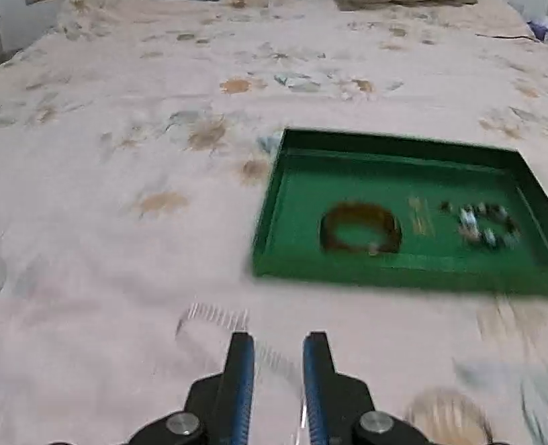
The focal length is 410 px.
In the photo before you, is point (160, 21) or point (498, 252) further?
point (160, 21)

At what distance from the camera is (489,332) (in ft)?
0.94

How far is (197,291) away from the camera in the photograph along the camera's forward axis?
0.33 meters

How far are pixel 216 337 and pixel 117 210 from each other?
0.668ft

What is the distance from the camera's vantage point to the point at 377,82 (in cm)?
68.8

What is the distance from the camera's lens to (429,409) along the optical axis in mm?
244

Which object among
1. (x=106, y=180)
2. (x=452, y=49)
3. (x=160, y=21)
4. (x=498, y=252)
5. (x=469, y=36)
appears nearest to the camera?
(x=498, y=252)

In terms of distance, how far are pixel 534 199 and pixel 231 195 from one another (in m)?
0.34

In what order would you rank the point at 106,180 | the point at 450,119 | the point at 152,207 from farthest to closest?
the point at 450,119 > the point at 106,180 > the point at 152,207

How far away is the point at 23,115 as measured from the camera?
2.186 ft

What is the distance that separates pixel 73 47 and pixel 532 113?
114.5cm

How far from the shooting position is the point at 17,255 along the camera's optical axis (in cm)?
37.3

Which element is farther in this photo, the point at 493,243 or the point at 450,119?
the point at 450,119

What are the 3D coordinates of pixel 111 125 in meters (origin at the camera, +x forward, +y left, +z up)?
(0.593, 0.251, 0.151)

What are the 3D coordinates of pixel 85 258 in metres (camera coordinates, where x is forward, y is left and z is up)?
(0.368, 0.181, -0.033)

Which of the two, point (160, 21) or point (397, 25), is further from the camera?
point (160, 21)

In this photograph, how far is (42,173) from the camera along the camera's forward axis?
49.4 centimetres

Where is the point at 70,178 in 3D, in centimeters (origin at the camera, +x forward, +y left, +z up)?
(48.1, 26.0, 5.7)

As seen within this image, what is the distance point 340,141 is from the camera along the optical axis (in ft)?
1.59

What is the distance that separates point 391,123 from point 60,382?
51.1cm

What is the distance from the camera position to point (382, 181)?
1.480 ft

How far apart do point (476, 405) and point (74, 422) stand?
283 mm

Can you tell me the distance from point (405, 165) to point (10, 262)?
0.46 meters
